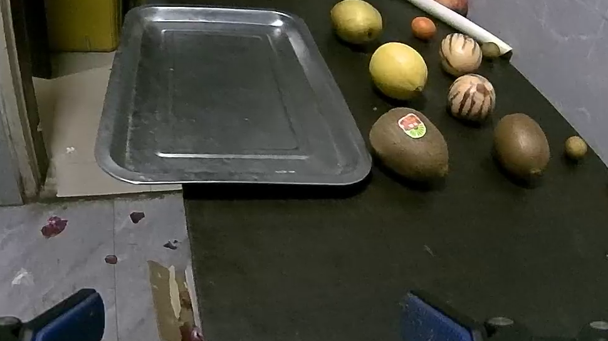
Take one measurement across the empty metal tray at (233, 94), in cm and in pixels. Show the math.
Physical size: about 20.8 cm
Opposite edges: (106, 93), (344, 99)
Size in the image = sqrt((344 - 106)^2 + (99 - 93)^2) = 238 px
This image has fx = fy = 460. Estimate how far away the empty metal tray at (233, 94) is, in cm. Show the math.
Depth = focal length * physical size / size in the image = 460 * 20.8 / 238 = 40.2 cm
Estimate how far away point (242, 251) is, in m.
0.288
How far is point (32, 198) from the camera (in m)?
1.240
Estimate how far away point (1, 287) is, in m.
1.025
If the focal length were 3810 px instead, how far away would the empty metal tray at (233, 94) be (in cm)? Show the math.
Depth = focal length * physical size / size in the image = 3810 * 20.8 / 238 = 333.0 cm
